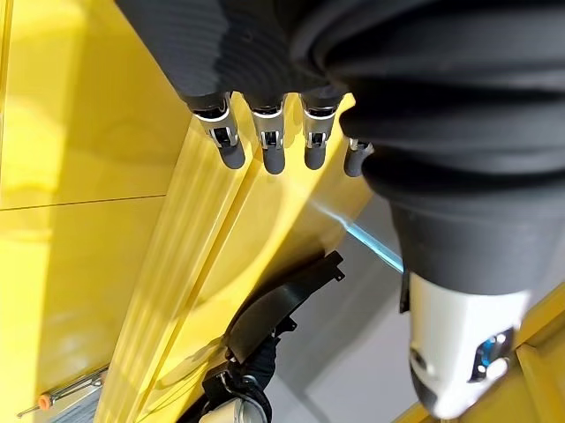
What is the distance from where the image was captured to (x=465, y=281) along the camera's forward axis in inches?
2.32

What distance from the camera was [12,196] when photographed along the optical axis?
0.38 m

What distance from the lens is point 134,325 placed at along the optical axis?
258mm

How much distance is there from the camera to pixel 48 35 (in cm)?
32.0

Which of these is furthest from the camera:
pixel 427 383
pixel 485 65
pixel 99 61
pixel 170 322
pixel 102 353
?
pixel 102 353

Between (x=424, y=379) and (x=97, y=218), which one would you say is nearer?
(x=424, y=379)

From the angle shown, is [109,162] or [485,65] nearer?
[485,65]

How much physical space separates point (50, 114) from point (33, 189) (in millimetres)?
111

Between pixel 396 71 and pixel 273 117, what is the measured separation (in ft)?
0.31

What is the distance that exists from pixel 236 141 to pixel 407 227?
111 mm

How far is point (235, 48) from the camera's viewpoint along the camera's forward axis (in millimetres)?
73

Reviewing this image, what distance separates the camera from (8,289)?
430mm

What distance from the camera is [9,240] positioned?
0.40 m

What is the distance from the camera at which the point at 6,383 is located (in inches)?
20.52

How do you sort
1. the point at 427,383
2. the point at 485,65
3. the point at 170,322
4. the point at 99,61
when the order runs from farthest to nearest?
the point at 99,61 > the point at 170,322 > the point at 427,383 > the point at 485,65

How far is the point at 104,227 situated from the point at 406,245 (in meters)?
0.58

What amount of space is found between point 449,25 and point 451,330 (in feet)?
0.20

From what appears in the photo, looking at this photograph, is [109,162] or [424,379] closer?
[424,379]

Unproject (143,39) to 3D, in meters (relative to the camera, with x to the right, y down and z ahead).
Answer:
(-0.037, -0.048, 0.071)

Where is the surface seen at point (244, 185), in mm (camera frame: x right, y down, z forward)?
(-31, -30, 197)

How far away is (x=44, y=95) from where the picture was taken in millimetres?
347

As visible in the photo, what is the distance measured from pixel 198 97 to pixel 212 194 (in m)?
0.10

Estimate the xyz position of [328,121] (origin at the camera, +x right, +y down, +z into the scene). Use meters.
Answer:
(0.021, -0.056, 0.146)
